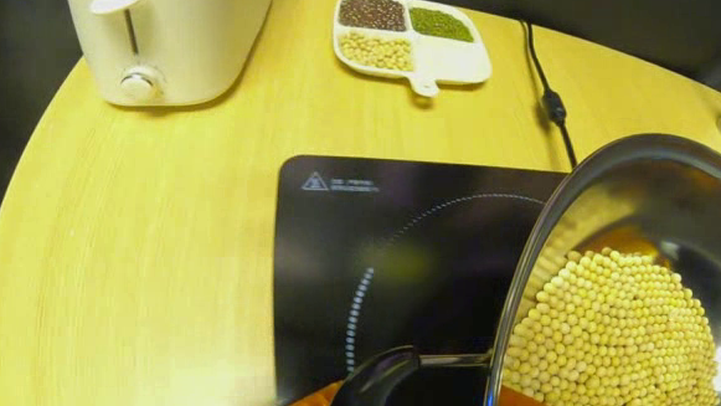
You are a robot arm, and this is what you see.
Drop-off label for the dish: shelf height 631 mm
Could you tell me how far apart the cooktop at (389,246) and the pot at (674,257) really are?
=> 18.2 cm
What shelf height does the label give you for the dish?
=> The label gives a shelf height of 631 mm.
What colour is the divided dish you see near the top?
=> White
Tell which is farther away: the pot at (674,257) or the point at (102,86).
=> The point at (102,86)
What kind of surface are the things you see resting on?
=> A light wood-look table
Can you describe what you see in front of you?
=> I see a light wood-look table with a flat black cooktop on it and a shiny metal pot of round, pale yellow beans at the lower right. A white appliance with a knob is at the upper left, and a white divided dish holding different beans is near the top. A black cord runs across the table on the right.
